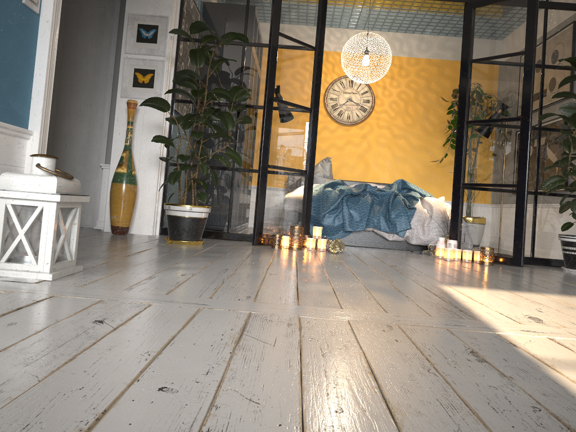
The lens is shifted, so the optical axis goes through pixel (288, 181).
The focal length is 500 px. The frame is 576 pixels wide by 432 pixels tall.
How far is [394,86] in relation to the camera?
23.5ft

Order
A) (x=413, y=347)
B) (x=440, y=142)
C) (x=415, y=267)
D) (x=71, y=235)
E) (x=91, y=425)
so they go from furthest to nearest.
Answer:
(x=440, y=142) > (x=415, y=267) > (x=71, y=235) > (x=413, y=347) > (x=91, y=425)

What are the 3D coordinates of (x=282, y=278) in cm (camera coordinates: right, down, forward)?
(-3, 47, 241)

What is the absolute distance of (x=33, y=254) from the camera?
6.20ft

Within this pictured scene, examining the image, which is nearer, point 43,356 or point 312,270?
point 43,356

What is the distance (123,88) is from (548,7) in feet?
12.7

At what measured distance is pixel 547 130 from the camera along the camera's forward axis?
14.6 feet

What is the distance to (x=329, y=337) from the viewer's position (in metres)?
1.37

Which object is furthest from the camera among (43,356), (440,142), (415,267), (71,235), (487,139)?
(440,142)

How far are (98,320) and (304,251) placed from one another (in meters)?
2.66

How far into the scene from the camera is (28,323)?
1274mm

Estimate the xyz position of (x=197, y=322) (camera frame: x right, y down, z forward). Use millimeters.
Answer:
(-257, 399, 1417)

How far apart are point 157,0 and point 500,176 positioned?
333 cm

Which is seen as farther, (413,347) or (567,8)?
(567,8)

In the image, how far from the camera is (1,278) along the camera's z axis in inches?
72.0

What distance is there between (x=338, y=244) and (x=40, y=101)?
2.45 m

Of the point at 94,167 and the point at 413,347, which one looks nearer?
the point at 413,347

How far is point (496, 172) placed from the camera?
4197 mm

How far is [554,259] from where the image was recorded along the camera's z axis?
4407 mm

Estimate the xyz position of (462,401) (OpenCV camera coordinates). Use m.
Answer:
(0.34, 0.42, 0.96)

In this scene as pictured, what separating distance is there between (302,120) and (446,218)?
68.9 inches

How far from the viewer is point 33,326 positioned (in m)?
1.25

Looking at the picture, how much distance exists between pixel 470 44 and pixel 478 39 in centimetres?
8
